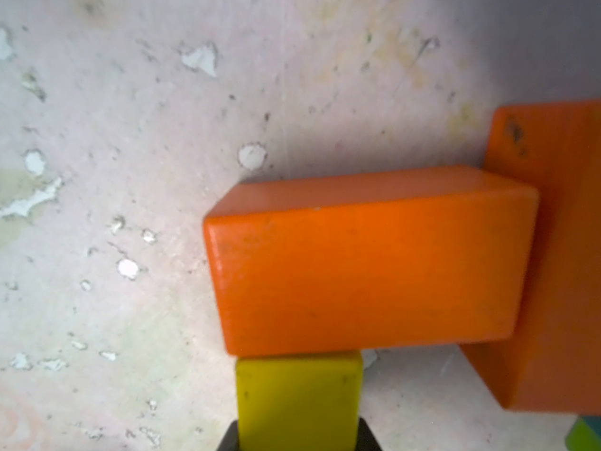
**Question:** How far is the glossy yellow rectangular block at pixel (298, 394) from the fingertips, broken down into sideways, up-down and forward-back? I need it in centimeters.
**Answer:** right by 0.2 centimeters, up by 2.7 centimeters and back by 1.2 centimeters

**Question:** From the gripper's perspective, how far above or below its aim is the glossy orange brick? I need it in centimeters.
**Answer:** up by 5.9 centimeters

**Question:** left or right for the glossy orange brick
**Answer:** right

